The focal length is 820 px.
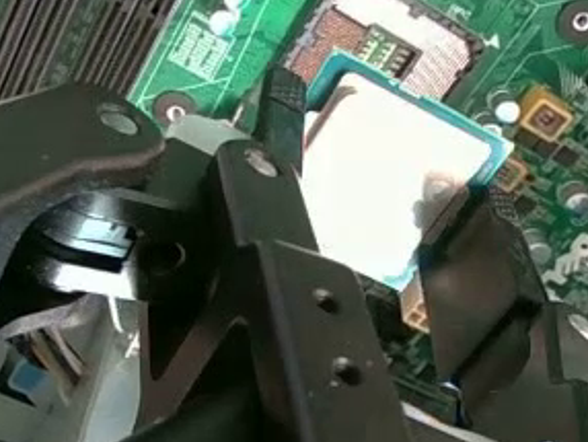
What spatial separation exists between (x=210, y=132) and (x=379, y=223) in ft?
0.132

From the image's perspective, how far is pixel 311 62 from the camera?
0.204 meters

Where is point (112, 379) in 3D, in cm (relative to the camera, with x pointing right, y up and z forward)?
(-4.9, -4.3, 22.2)

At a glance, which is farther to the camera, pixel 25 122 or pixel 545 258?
pixel 545 258

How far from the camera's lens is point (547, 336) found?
117 millimetres

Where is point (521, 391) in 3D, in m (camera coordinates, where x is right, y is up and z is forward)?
(0.031, -0.024, 0.111)

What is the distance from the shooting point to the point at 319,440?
0.069 meters

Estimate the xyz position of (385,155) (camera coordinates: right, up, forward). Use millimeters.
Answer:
(16, 12, 144)

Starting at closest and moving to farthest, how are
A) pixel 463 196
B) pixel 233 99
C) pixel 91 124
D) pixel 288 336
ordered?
1. pixel 288 336
2. pixel 91 124
3. pixel 463 196
4. pixel 233 99

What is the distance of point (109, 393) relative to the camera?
0.721ft

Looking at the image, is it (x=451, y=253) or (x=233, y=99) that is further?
(x=233, y=99)

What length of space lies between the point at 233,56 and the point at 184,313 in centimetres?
11.0

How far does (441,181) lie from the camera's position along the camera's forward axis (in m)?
0.148

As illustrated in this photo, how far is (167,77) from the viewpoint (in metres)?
0.211

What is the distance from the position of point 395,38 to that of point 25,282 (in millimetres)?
125

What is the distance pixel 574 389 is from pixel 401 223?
0.184ft

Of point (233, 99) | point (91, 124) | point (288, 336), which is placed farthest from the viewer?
point (233, 99)

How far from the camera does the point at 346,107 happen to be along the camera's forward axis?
13.9cm

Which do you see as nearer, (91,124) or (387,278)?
(91,124)

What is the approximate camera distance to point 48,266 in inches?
4.09

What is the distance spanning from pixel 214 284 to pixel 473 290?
0.051 meters

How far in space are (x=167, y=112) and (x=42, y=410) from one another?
130 millimetres

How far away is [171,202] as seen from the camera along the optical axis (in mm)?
108
